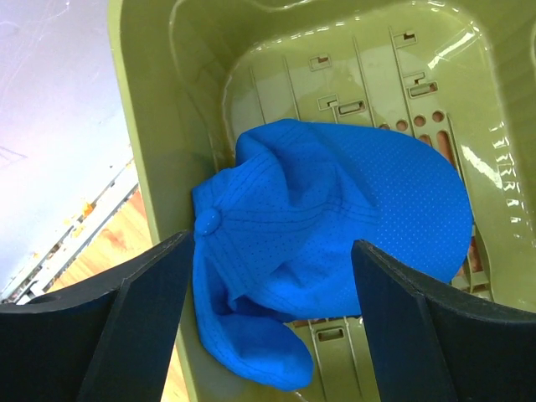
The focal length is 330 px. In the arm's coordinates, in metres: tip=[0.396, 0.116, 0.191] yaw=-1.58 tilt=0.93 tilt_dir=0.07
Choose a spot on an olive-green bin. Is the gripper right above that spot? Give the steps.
Olive-green bin: pixel (436, 71)
Going straight down, the gripper lands at: (277, 240)
Offset right in the image ≈ 0.130 m
Offset up in the image ≈ 0.148 m
Image right, in the arm's axes = (cos(yaw), sin(yaw)) = (cos(-1.58), sin(-1.58)) = (-0.009, -1.000)
Image up, in the arm's axes = (-sin(yaw), cos(yaw)) = (1.000, -0.009)
Move = offset right · image right + offset up · image up = 0.130 · (-0.009, -1.000) + 0.148 · (1.000, -0.009) = (0.147, -0.131) m
Goal = tip + move = (0.396, 0.116) + (0.147, -0.131) = (0.543, -0.015) m
Length of the move = √(0.147² + (-0.131)²) = 0.197 m
Lined up (within 0.02 m)? 0.197 ≥ 0.02, so no
